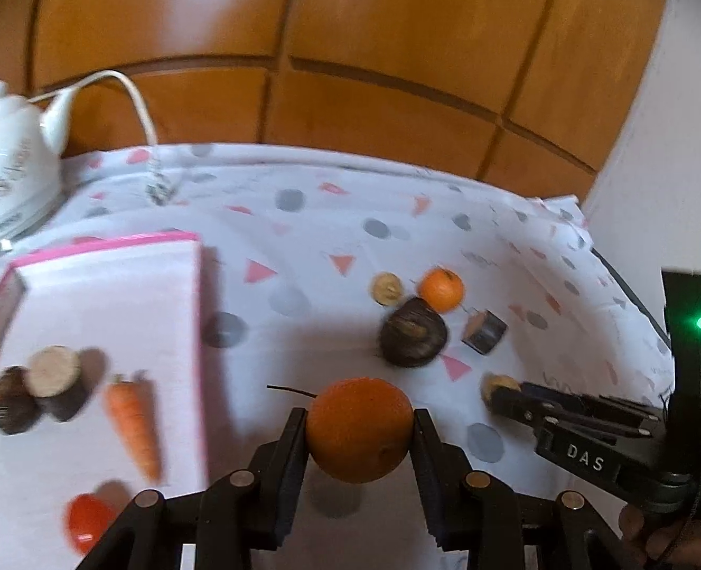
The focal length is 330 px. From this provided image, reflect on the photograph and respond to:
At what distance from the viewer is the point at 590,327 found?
13.31 inches

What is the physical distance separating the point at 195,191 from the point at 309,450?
34.2cm

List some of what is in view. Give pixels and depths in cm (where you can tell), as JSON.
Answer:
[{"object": "carrot", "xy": [132, 425], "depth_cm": 12.1}, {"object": "red fruit", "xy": [86, 520]}, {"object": "pink-rimmed white tray", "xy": [97, 259], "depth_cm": 20.0}, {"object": "white kettle", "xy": [7, 169]}, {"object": "patterned tablecloth", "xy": [308, 237], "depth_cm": 31.5}]

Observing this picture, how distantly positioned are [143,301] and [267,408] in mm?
121

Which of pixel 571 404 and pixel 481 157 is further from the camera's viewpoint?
pixel 481 157

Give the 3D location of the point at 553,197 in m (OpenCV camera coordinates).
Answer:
(0.473, -0.223, 0.641)

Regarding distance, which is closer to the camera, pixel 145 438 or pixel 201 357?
pixel 145 438

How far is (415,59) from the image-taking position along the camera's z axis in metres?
0.39

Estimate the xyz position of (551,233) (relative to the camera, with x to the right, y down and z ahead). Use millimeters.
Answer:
(371, -108, 518)

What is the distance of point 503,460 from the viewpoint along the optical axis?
6.70 inches

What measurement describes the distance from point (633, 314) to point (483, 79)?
1.591ft

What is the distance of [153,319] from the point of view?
190 millimetres

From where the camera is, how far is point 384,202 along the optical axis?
1.260 feet

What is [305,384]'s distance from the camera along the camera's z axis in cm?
18.6

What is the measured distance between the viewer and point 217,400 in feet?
0.53

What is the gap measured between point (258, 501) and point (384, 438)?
4.6cm

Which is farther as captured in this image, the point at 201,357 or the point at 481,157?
the point at 481,157

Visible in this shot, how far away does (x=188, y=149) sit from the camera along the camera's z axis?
0.37 m
